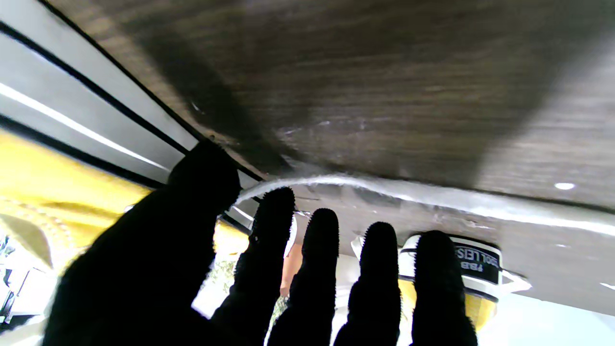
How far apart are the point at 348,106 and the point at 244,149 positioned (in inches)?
2.62

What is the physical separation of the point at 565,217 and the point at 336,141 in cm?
8.6

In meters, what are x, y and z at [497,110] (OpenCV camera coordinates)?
(0.042, -0.016, 0.055)

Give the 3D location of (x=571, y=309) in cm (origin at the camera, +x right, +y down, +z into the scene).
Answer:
(36.2, 16.2, 33.9)

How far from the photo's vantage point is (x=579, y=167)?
6.6 cm

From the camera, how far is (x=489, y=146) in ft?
0.225

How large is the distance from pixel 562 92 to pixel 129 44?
96mm

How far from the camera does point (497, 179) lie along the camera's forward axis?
0.280ft

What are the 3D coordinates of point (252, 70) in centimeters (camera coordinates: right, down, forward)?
(-1.1, -2.9, 6.5)

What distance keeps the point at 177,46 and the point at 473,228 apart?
0.169 meters

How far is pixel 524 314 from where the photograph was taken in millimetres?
356

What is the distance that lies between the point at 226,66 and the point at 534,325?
490mm

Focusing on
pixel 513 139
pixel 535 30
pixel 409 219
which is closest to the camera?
pixel 535 30

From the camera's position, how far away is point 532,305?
355 millimetres

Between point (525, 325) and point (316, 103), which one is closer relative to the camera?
point (316, 103)

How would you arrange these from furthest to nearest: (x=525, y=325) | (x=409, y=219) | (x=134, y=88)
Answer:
(x=525, y=325), (x=409, y=219), (x=134, y=88)

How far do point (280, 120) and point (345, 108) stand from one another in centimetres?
2.4

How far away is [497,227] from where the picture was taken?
140 millimetres

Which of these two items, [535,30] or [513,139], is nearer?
[535,30]

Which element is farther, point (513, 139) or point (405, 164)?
point (405, 164)

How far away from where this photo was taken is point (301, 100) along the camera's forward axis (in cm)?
7.2

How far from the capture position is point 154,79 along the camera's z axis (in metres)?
0.082

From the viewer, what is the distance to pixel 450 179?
0.095 metres
